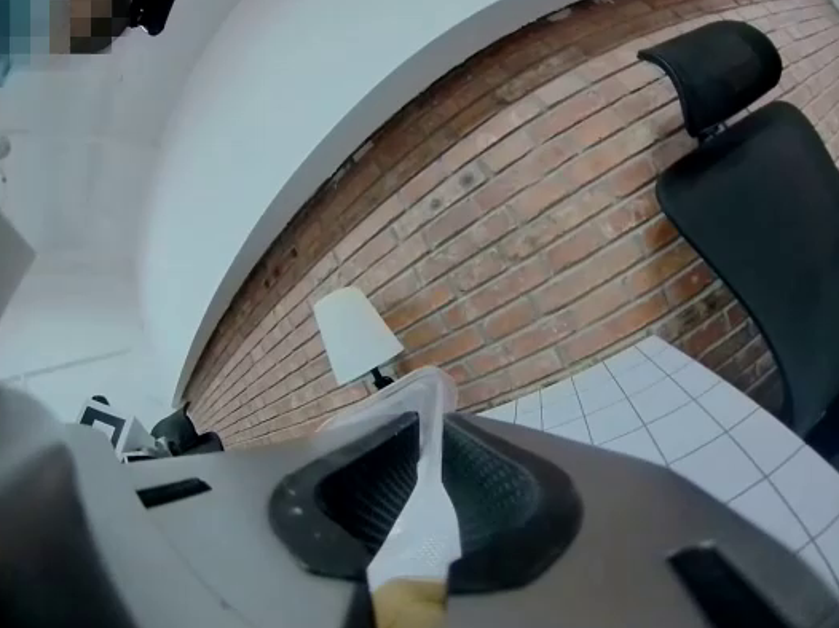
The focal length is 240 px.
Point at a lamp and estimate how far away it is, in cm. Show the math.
Location: (356, 337)
Endpoints: (325, 351), (388, 328)
Apparent span = sqrt((388 - 325)^2 + (351 - 328)^2) = 67 px
Real span: about 13.9 cm
Depth = focal length * real span / apparent span = 240 * 13.9 / 67 = 49.8 cm
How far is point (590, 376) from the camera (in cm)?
37.8
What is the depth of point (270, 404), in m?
0.897
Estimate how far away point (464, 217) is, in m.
0.495
